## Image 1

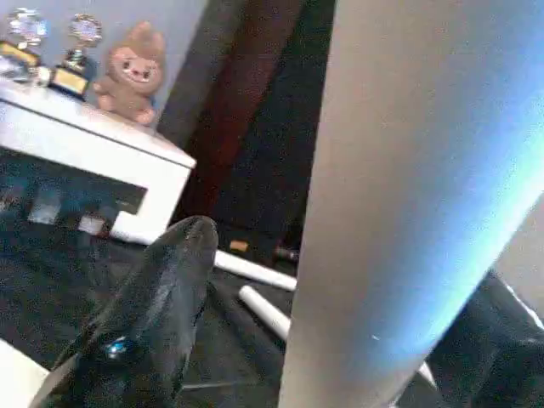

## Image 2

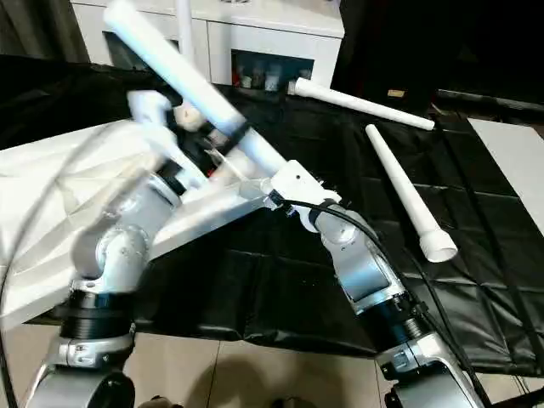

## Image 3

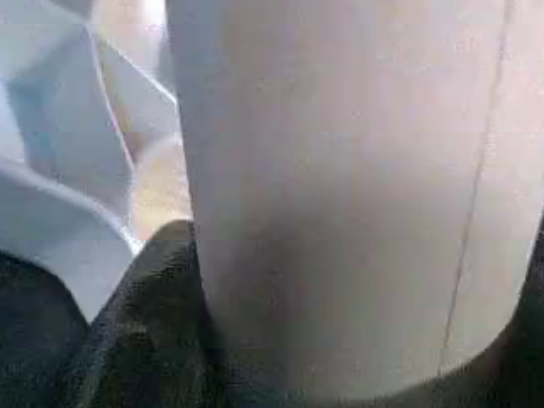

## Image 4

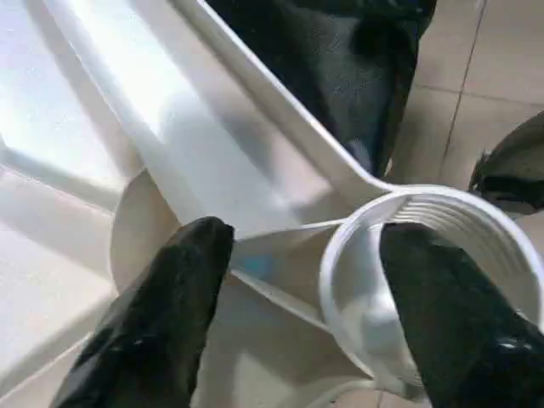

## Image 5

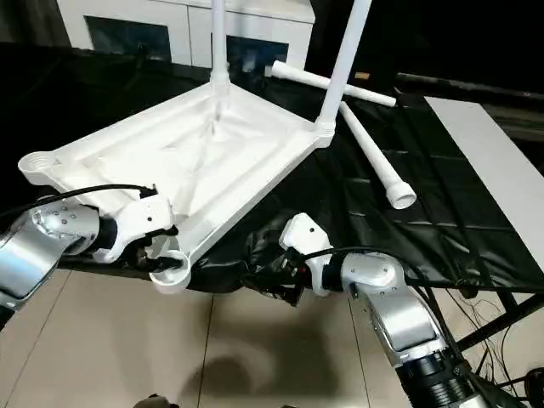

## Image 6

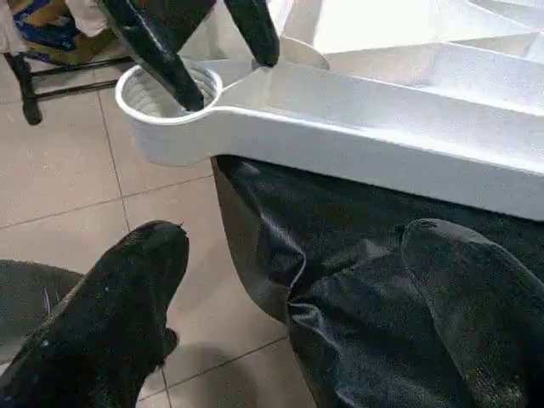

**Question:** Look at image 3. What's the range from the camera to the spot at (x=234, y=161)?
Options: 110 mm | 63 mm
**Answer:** 63 mm

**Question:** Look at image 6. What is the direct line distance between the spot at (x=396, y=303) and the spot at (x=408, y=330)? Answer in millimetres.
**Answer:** 14 mm

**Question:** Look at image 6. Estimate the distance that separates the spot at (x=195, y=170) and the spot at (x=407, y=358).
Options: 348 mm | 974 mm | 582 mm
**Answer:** 974 mm

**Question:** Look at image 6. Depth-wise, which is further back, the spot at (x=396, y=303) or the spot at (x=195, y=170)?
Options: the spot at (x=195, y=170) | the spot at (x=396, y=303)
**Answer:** the spot at (x=195, y=170)

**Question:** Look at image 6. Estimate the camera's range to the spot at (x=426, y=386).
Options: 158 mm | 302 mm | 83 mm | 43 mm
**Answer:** 158 mm

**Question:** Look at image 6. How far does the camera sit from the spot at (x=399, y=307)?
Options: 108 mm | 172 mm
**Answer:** 172 mm

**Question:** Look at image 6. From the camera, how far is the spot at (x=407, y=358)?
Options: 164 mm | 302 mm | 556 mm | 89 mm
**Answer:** 164 mm

